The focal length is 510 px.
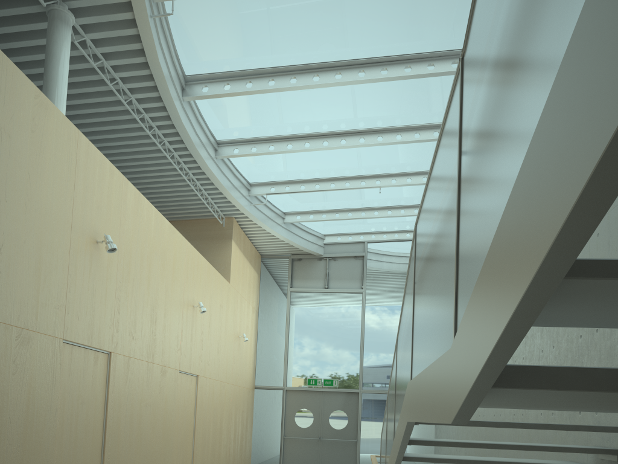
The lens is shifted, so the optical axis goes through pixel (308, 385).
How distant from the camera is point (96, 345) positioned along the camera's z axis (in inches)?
216

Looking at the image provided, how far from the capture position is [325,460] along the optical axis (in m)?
13.3

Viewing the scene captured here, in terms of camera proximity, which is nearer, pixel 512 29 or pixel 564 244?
pixel 564 244

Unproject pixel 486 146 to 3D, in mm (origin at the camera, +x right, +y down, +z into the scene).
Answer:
(459, -619, 1330)

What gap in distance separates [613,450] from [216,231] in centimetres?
911

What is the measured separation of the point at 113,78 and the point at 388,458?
561 centimetres

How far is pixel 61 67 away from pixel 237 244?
638 cm

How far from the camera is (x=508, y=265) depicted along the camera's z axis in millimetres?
1008

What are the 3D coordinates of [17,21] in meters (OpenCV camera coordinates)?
(-2.96, -3.70, 5.22)

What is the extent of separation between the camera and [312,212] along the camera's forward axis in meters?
12.0

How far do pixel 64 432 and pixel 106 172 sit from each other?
2836mm

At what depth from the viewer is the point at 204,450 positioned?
9.39m

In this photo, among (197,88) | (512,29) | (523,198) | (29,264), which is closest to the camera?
(523,198)

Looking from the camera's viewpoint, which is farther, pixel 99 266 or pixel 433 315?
pixel 99 266

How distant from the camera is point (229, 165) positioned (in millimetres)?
9252

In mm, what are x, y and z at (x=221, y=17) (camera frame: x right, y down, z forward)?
(-996, -4197, 5856)

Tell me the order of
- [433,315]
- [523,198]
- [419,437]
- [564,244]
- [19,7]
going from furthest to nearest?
[419,437]
[19,7]
[433,315]
[523,198]
[564,244]

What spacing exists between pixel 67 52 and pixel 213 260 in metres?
5.90

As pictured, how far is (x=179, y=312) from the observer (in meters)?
7.89

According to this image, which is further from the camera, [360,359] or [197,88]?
[360,359]

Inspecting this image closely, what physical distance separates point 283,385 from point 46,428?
29.4 ft

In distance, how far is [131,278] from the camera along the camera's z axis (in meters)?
6.24

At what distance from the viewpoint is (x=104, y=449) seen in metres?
5.76
